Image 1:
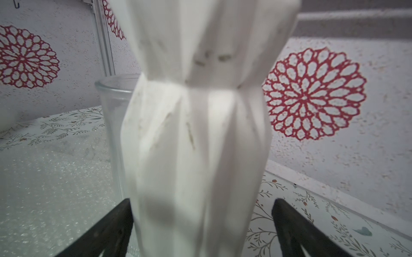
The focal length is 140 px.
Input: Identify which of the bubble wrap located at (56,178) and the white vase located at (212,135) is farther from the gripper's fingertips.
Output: The bubble wrap.
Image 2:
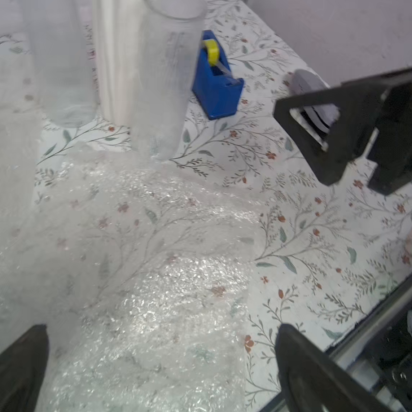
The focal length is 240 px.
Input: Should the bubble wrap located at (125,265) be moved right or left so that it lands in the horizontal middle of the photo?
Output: Right.
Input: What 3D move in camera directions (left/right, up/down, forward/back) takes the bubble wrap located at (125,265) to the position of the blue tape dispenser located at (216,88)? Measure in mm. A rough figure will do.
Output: Right: 137 mm; up: 256 mm; forward: 98 mm.
